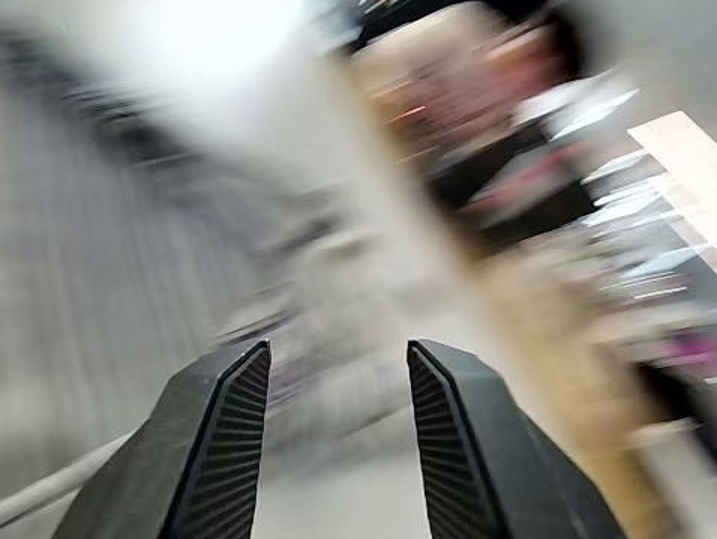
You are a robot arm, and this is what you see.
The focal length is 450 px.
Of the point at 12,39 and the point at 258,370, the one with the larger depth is the point at 12,39.
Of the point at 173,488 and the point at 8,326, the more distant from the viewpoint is the point at 8,326.
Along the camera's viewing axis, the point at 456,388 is 0.071 m out.
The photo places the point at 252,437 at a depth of 0.081 m.
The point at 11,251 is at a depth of 0.176 m.
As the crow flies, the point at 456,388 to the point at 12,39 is 0.309 m.
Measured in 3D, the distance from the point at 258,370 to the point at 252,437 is 0.013 m.
